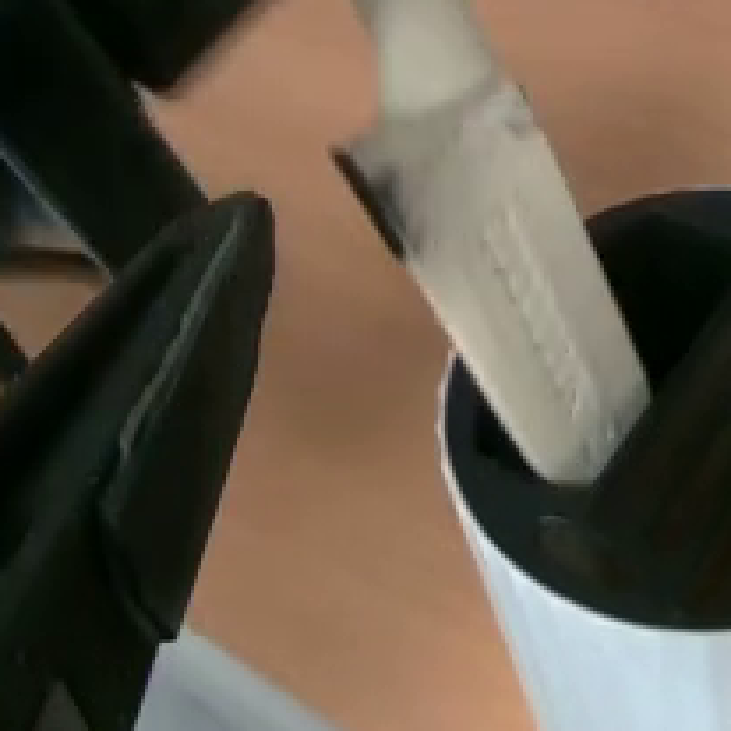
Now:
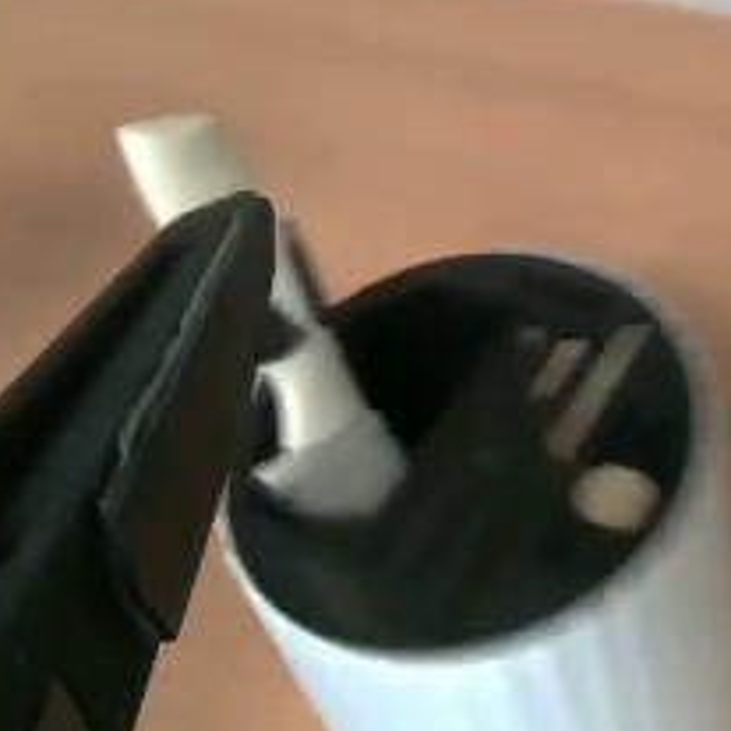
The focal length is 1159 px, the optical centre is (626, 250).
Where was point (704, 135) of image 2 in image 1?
out of view
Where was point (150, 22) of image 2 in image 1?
out of view
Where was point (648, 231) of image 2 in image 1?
out of view
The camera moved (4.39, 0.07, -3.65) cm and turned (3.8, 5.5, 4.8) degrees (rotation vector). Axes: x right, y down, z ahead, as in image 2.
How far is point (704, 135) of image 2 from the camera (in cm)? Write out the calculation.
Same point in image 1: out of view, so can't triangulate
Depth ≈ 80.6 cm
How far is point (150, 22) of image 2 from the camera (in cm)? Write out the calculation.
Same point in image 1: out of view, so can't triangulate
Depth ≈ 100.8 cm
